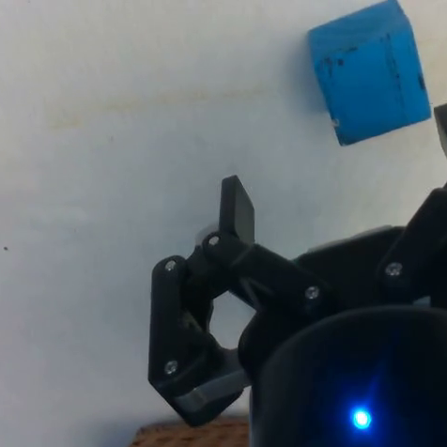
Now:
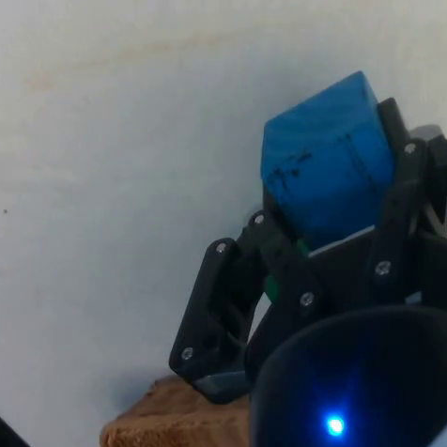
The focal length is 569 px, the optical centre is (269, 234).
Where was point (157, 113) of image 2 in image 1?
[183, 159]
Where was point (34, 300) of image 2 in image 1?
[20, 341]
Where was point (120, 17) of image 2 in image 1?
[159, 63]
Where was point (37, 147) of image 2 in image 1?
[49, 186]
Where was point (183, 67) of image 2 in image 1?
[217, 116]
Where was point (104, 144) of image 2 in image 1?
[123, 186]
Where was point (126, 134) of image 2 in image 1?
[147, 178]
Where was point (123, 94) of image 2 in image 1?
[150, 138]
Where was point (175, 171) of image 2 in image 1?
[193, 217]
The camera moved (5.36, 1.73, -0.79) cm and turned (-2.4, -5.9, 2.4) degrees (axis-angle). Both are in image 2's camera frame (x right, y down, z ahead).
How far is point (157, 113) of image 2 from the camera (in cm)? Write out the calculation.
Same point in image 1: (183, 159)
Lens distortion: small
Without the rotation = (183, 159) rotated by (2.4, 5.9, -2.4) degrees = (238, 138)
Disparity in x = 238 - 157 = 81 px
Pixels from centre = 238 - 269 = -31 px
Depth = (focal length · move right - pixels from centre · move ahead) / disparity = (569 · 5.36 - (-31) · (-0.79)) / 81 = (3049.84 - 24.49) / 81 = 3025.35 / 81 = 37.4 cm
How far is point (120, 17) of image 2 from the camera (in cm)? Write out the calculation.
Same point in image 1: (159, 63)
Lens distortion: small
Without the rotation = (159, 63) rotated by (2.4, 5.9, -2.4) degrees = (210, 43)
Disparity in x = 210 - 120 = 90 px
Pixels from centre = 210 - 269 = -59 px
Depth = (focal length · move right - pixels from centre · move ahead) / disparity = (569 · 5.36 - (-59) · (-0.79)) / 90 = (3049.84 - 46.61) / 90 = 3003.23 / 90 = 33.4 cm
